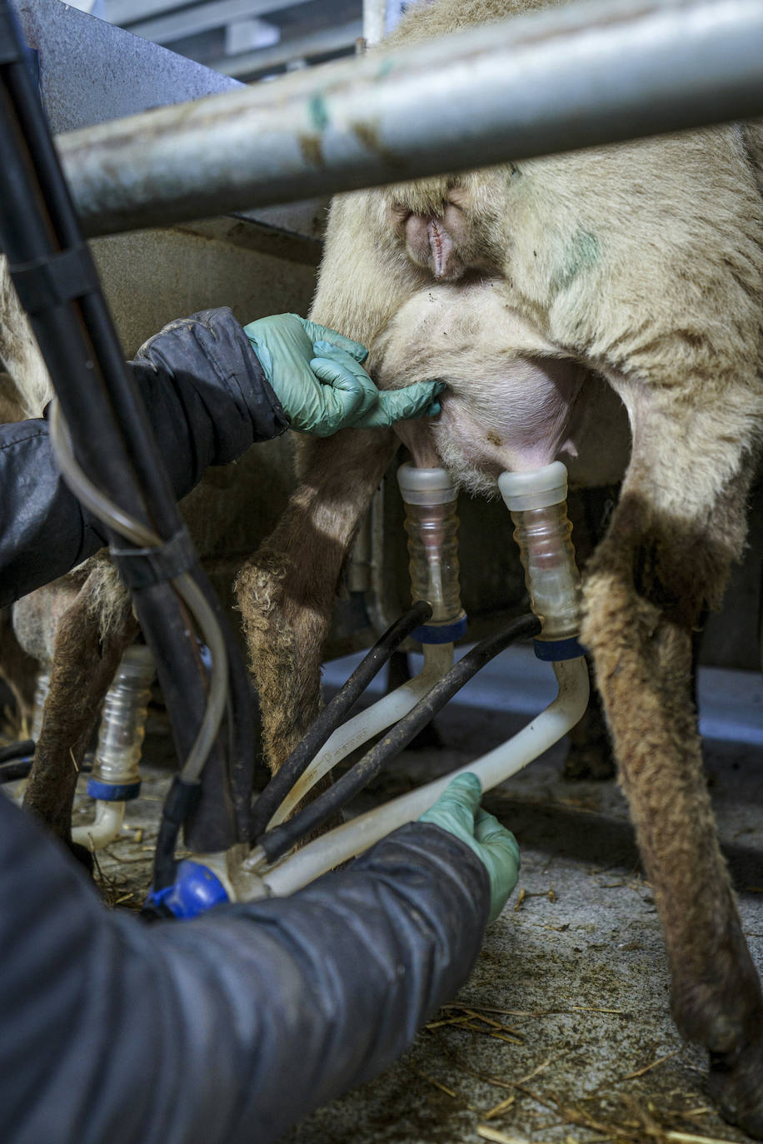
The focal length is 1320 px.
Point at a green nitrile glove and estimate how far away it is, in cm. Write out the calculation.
Location: (328, 378)
Edge pixels: (244, 332), (434, 415)
Size in pixels = √((434 − 244)² + (415 − 332)²) = 207 px
Real size ≈ 17.4 cm
Distance from the camera = focal length × real size ÷ size in pixels = 1320 × 17.4 ÷ 207 = 111.0 cm
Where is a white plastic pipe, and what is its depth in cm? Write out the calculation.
Location: (431, 794)
Edge pixels: (269, 890), (588, 688)
Size in pixels = √((588 − 269)² + (890 − 688)²) = 378 px
Real size ≈ 28.0 cm
Distance from the camera = focal length × real size ÷ size in pixels = 1320 × 28.0 ÷ 378 = 97.8 cm
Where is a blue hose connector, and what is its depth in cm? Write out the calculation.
Location: (190, 892)
Edge pixels: (147, 904), (222, 883)
Size in pixels = √((222 − 147)² + (904 − 883)²) = 78 px
Real size ≈ 5.1 cm
Distance from the camera = focal length × real size ÷ size in pixels = 1320 × 5.1 ÷ 78 = 86.3 cm
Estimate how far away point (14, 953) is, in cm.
67.1
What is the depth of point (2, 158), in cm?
75.0
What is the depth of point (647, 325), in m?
0.983
